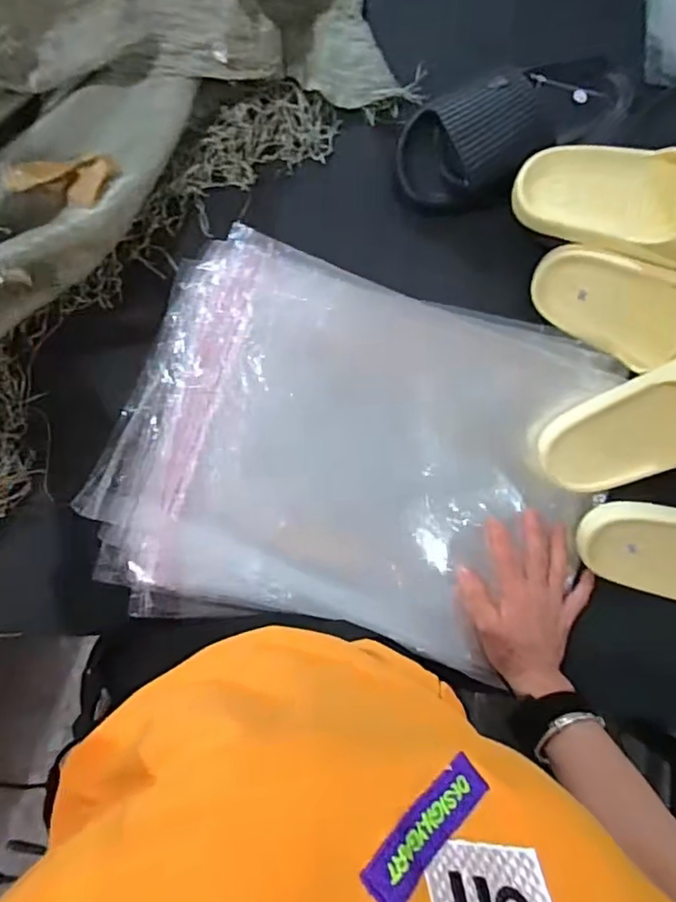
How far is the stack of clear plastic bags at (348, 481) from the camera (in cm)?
52.6
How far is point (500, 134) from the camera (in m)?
0.560
